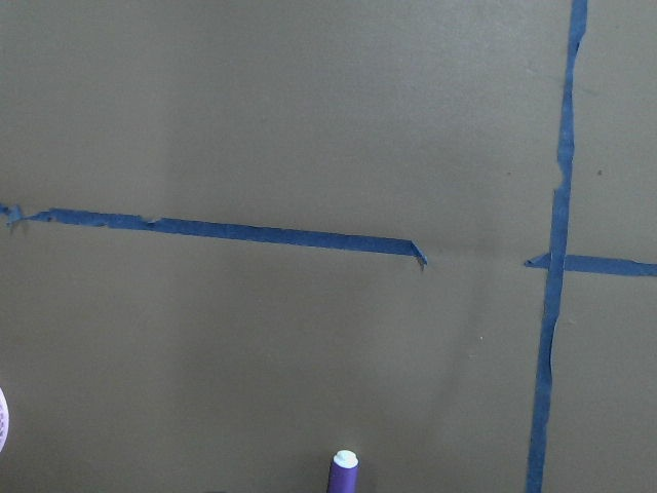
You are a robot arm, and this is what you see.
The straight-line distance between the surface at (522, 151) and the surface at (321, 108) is 132 mm.
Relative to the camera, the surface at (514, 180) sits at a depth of 304 mm.
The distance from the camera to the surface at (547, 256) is 301 mm.
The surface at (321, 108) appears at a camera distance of 315 mm.
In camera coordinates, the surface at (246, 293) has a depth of 317 mm.
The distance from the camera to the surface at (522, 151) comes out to 304 mm.
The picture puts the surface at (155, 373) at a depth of 321 mm.
